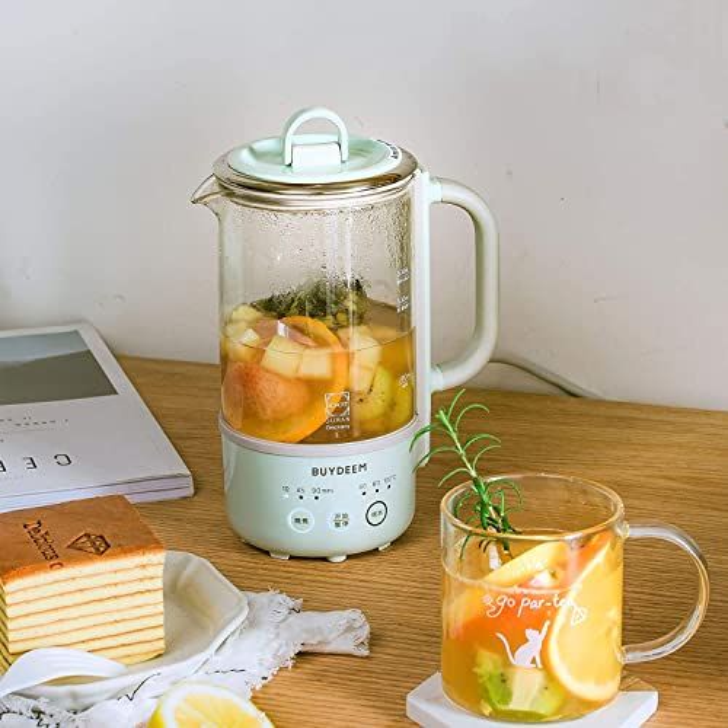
Please tell me the depth of the mint green lid as seen from the camera. (in millimetres) No need to be exact. Just the number. Answer: 1176
what depth is the rosemary sprig at
(in millimetres) No need to be exact. Just the number. Answer: 1051
How long is it, the mint green lid, in millimetres? No need to be exact. Just the number. Answer: 97
What's the z-distance of the glass mug from the camera, in millimetres? No need to be exact. Just the number. Answer: 1021
